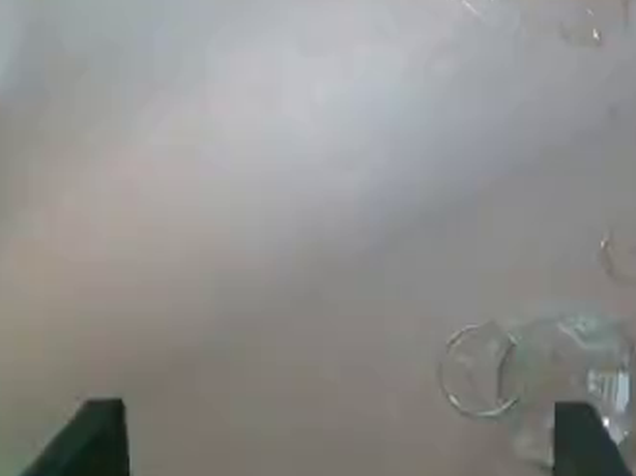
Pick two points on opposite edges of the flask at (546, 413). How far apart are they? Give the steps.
True span ≈ 7.9 cm
Opposite edges: (542, 317), (549, 466)
Apparent span = √((549 - 542)² + (466 - 317)²) = 149 px
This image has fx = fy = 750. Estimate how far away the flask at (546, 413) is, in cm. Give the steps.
Distance = focal length · true span / apparent span = 750 · 7.9 / 149 = 39.8 cm
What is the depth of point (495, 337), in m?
0.436
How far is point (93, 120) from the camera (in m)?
0.640
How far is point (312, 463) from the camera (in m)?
0.460
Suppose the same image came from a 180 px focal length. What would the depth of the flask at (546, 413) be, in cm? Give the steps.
Distance = focal length · true span / apparent span = 180 · 7.9 / 149 = 9.5 cm
